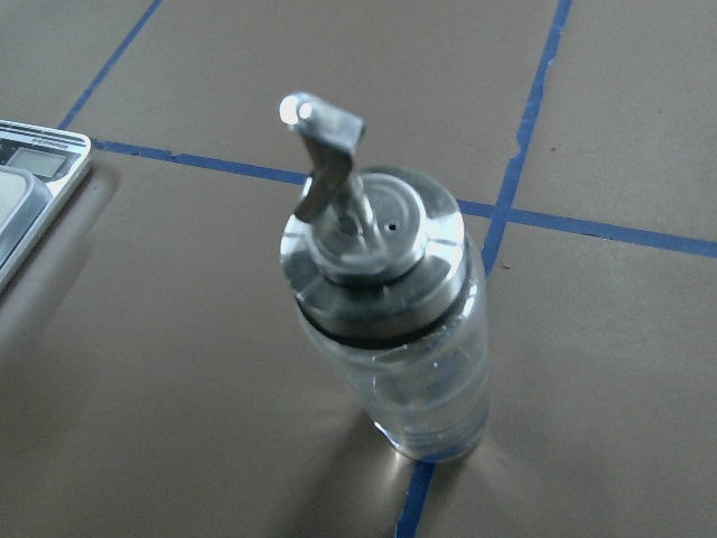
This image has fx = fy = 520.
21 cm: is pixel (464, 319) farther than that from the camera? Answer yes or no. -> no
How far is pixel (287, 353) from me, looking through this camera? (Unit: cm) Digits only. -> 31.1
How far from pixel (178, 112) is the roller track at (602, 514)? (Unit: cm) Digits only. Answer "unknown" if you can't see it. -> unknown
Depth estimate for the bottle, please. (Unit: cm) Digits only. Answer "unknown" if you can't see it. -> 13.6
